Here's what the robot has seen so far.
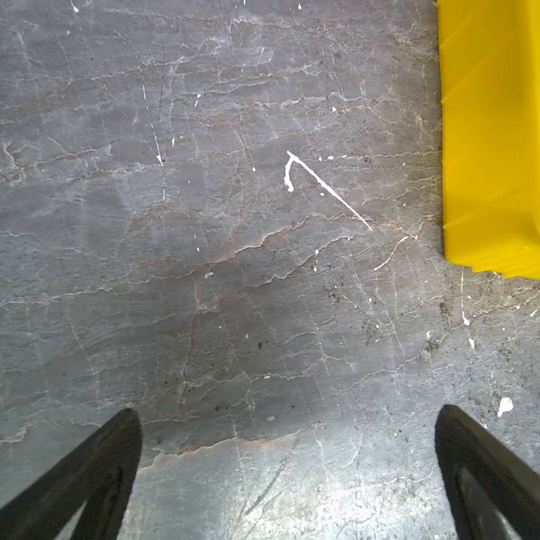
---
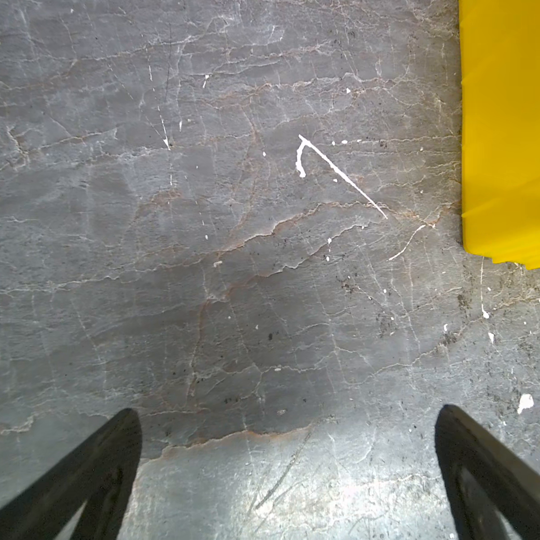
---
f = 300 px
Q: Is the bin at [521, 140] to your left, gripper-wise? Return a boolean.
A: false
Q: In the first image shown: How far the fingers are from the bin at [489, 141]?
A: 0.175 m
